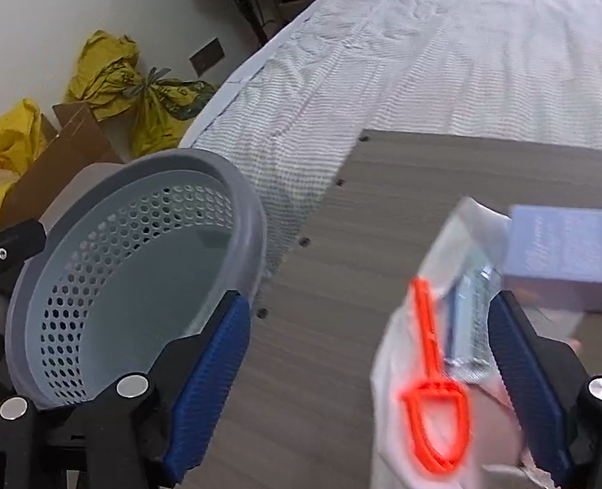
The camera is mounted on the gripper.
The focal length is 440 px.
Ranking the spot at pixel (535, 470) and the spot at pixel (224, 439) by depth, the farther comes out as the spot at pixel (224, 439).
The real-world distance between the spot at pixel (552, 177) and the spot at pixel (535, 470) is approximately 19.3 centimeters.
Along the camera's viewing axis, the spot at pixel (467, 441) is 17.0 centimeters out.
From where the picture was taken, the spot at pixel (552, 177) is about 24.8 centimeters away.
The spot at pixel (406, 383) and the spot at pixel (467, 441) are 4.0 centimeters apart.
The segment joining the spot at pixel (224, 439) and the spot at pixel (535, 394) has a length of 19.9 centimeters.
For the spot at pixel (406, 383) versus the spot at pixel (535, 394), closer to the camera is the spot at pixel (535, 394).
